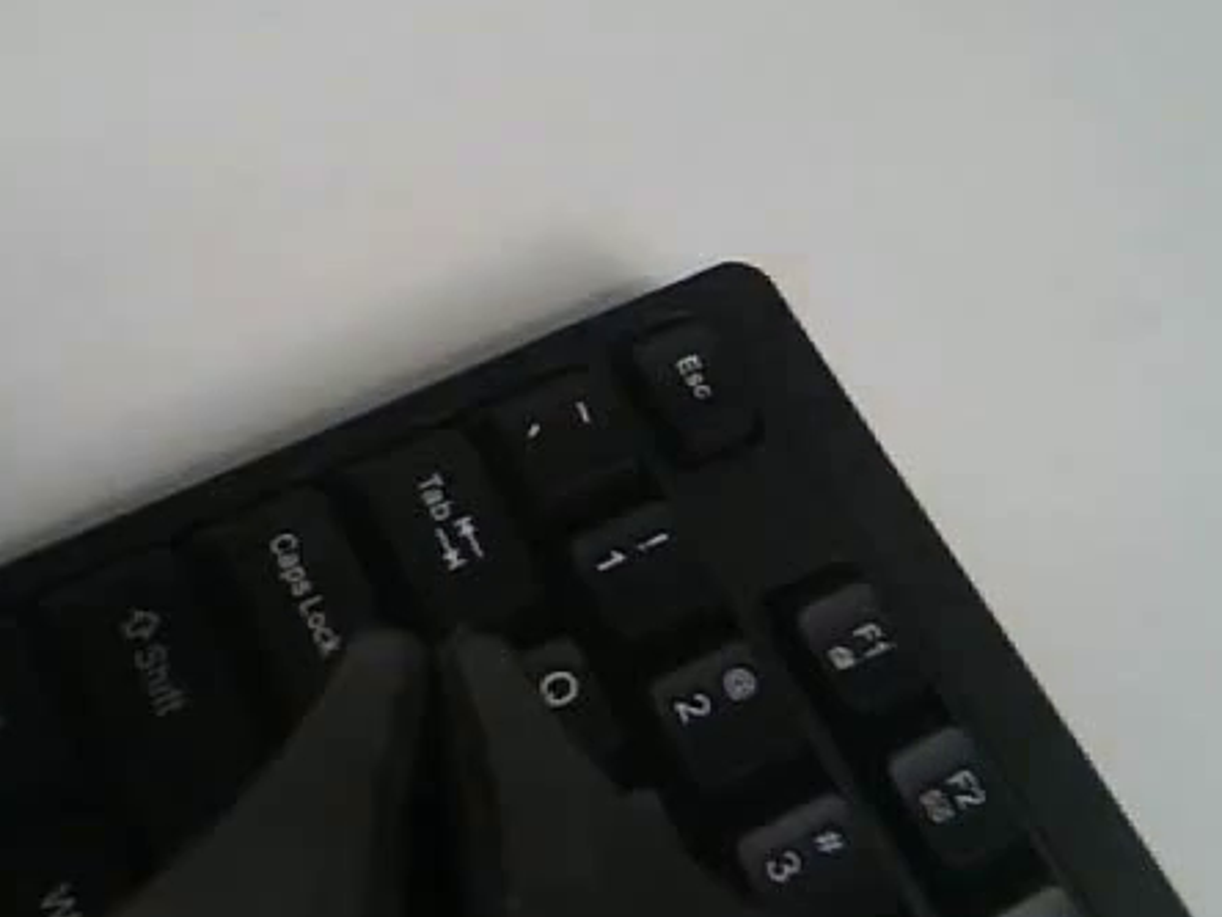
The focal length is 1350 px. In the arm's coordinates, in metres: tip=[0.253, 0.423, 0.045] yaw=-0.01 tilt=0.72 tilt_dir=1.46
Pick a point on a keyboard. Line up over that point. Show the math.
Keyboard: at (653, 499)
Where the gripper would land: (381, 834)
Gap right in the picture ≈ 0.032 m
Gap up in the picture ≈ 0.038 m
Picture right, in the arm's axes = (cos(yaw), sin(yaw)) = (cos(-0.01), sin(-0.01)) = (1.000, -0.010)
Picture up, in the arm's axes = (-sin(yaw), cos(yaw)) = (0.010, 1.000)
Move = gap right · picture right + gap up · picture up = 0.032 · (1.000, -0.010) + 0.038 · (0.010, 1.000) = (0.032, 0.038) m
Target = tip + move = (0.253, 0.423) + (0.032, 0.038) = (0.285, 0.461) m
Distance to move = √(0.032² + 0.038²) = 0.050 m
Lined up to begin with (within 0.02 m)? 0.050 ≥ 0.02, so no
